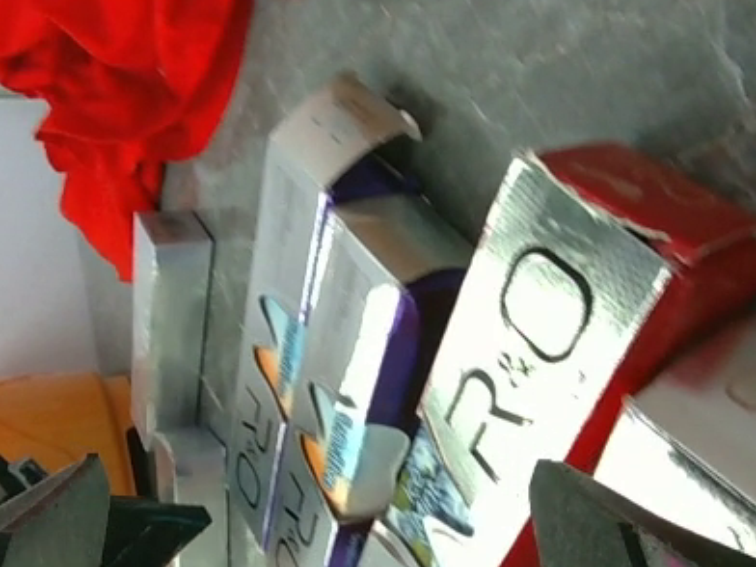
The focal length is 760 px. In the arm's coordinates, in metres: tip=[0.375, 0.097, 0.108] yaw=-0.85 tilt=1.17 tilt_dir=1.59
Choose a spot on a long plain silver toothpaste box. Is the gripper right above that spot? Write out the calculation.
Long plain silver toothpaste box: at (170, 238)
Spot straight below the gripper: (542, 432)
Error right in the picture: about -0.322 m
Error up in the picture: about 0.030 m
Picture right, in the arm's axes = (cos(yaw), sin(yaw)) = (cos(-0.85), sin(-0.85)) = (0.660, -0.751)
Picture up, in the arm's axes = (-sin(yaw), cos(yaw)) = (0.751, 0.660)
Move = error right * picture right + error up * picture up = -0.322 * (0.660, -0.751) + 0.030 * (0.751, 0.660) = (-0.190, 0.262) m
New position = tip + move = (0.375, 0.097) + (-0.190, 0.262) = (0.185, 0.359) m
Distance to move = sqrt((-0.190)^2 + 0.262^2) = 0.324 m
Lined up (within 0.02 m)? 0.324 >= 0.02, so no
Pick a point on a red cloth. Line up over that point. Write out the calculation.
Red cloth: at (114, 10)
Spot straight below the gripper: (542, 432)
Error right in the picture: about -0.329 m
Error up in the picture: about 0.156 m
Picture right, in the arm's axes = (cos(yaw), sin(yaw)) = (cos(-0.85), sin(-0.85)) = (0.660, -0.751)
Picture up, in the arm's axes = (-sin(yaw), cos(yaw)) = (0.751, 0.660)
Move = error right * picture right + error up * picture up = -0.329 * (0.660, -0.751) + 0.156 * (0.751, 0.660) = (-0.100, 0.350) m
New position = tip + move = (0.375, 0.097) + (-0.100, 0.350) = (0.275, 0.447) m
Distance to move = sqrt((-0.100)^2 + 0.350^2) = 0.364 m
Lined up already (within 0.02 m)? 0.364 >= 0.02, so no
